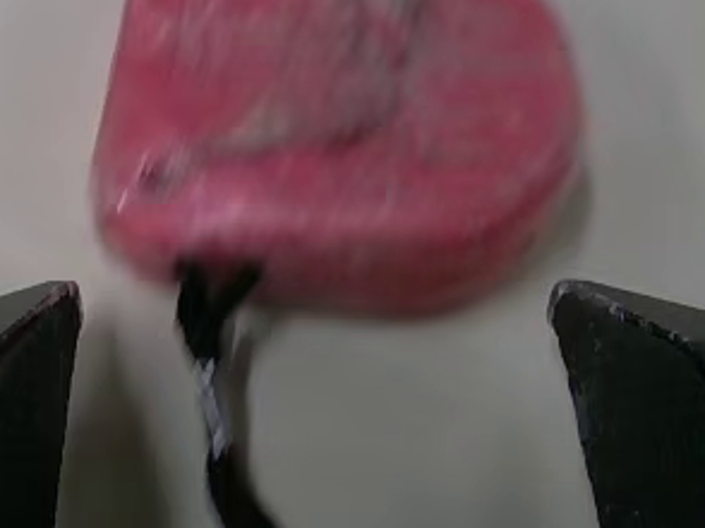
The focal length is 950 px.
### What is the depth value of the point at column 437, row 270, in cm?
Approx. 11.2 centimetres

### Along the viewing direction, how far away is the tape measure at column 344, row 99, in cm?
Approx. 11.4 centimetres

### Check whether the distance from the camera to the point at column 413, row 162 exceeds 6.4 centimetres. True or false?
True

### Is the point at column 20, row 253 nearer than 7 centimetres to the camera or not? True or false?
False

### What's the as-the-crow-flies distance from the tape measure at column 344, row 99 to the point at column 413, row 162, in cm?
Approx. 1.2 centimetres

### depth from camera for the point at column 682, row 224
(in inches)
Approx. 5.2 inches

